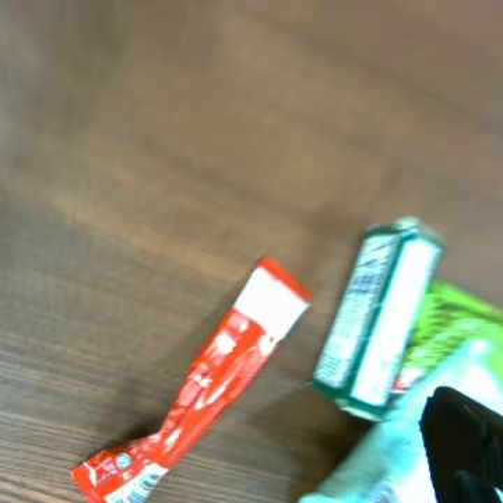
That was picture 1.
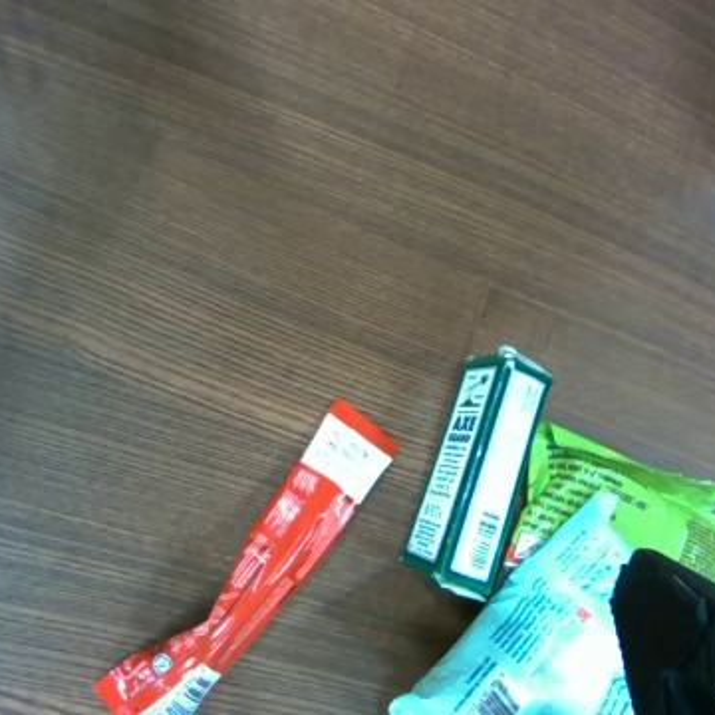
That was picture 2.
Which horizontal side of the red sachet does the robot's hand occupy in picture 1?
Right

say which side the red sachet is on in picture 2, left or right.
Left

